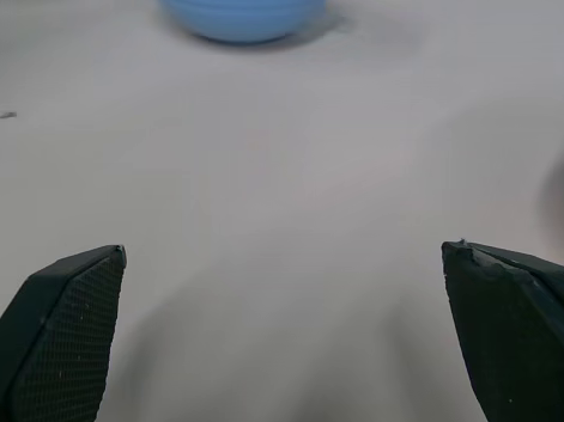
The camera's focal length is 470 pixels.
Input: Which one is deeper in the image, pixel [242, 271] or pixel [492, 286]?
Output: pixel [242, 271]
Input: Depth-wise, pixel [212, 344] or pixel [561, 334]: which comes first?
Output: pixel [561, 334]
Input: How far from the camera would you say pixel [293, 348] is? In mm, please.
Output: 142
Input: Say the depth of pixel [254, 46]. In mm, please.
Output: 294
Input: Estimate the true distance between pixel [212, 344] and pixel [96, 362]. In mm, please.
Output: 60
